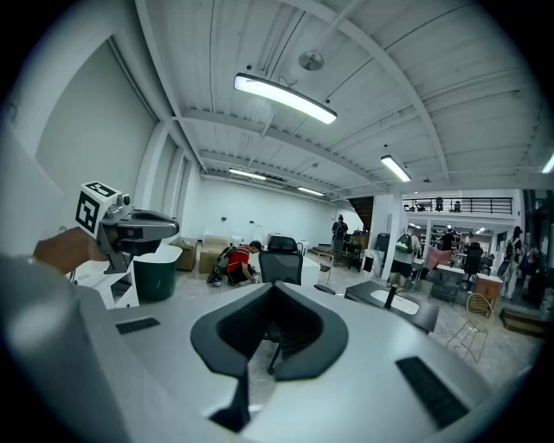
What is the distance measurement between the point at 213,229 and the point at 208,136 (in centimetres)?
331.6

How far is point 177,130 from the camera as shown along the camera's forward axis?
6.199 ft

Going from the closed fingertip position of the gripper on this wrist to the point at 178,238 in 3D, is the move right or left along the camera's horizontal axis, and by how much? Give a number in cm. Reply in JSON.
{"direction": "left", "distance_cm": 223.6}

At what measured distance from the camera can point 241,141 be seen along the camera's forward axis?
2728mm

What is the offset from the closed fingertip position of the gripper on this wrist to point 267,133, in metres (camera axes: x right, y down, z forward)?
(-0.137, -1.590, 1.994)

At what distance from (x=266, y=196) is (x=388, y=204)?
16.053 ft

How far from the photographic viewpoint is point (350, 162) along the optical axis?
279.1 centimetres

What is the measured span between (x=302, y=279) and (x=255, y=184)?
12.388ft

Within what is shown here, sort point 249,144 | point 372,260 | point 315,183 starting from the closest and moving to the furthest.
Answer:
point 249,144 < point 372,260 < point 315,183

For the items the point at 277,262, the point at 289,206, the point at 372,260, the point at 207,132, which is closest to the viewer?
the point at 277,262

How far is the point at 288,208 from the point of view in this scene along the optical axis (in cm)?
543.7

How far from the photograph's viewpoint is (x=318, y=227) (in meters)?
5.777

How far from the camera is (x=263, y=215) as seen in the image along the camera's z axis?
17.087ft

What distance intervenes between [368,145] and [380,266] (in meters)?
3.420

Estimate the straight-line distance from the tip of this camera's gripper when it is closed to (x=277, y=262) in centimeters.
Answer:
139.3

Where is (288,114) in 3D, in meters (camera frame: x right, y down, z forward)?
(0.199, -1.640, 1.724)

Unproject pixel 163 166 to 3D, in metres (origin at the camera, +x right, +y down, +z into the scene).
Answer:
(-2.281, -1.072, 2.059)

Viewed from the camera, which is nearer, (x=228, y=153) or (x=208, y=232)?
(x=228, y=153)

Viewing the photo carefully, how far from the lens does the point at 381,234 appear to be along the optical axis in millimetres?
3754

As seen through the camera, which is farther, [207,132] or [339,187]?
[339,187]

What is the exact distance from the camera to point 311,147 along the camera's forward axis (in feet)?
7.895

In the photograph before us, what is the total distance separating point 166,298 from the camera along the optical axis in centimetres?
135.5

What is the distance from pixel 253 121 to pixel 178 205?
9.741ft

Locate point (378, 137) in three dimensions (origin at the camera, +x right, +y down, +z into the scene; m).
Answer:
(1.750, -1.404, 1.671)

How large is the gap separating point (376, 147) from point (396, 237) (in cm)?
268.6

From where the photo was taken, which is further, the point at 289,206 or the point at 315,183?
the point at 289,206

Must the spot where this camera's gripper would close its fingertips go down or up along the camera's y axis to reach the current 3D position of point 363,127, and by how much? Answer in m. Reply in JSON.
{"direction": "up", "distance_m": 1.513}
